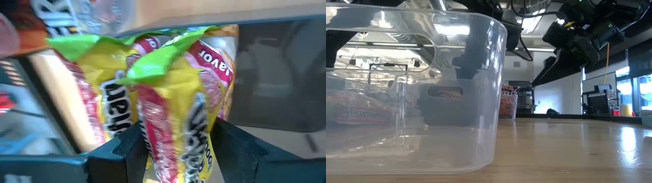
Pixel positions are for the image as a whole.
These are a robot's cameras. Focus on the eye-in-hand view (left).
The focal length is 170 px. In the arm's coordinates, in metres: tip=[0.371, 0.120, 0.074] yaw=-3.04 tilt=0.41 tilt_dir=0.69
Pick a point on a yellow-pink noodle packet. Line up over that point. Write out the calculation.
Yellow-pink noodle packet: at (178, 102)
Where the gripper would land: (179, 121)
Gap right in the image ≈ 0.006 m
Gap up in the image ≈ 0.037 m
Image right, in the arm's axes = (cos(yaw), sin(yaw)) = (cos(-3.04), sin(-3.04)) = (-0.995, -0.101)
Image up, in the arm's axes = (-sin(yaw), cos(yaw)) = (0.101, -0.995)
Move = gap right * image right + gap up * image up = 0.006 * (-0.995, -0.101) + 0.037 * (0.101, -0.995) = (-0.002, -0.037) m
New position = tip + move = (0.371, 0.120) + (-0.002, -0.037) = (0.369, 0.083) m
Length of the move = sqrt((-0.002)^2 + (-0.037)^2) = 0.037 m
Lined up before the move (within 0.02 m)? 0.037 >= 0.02, so no
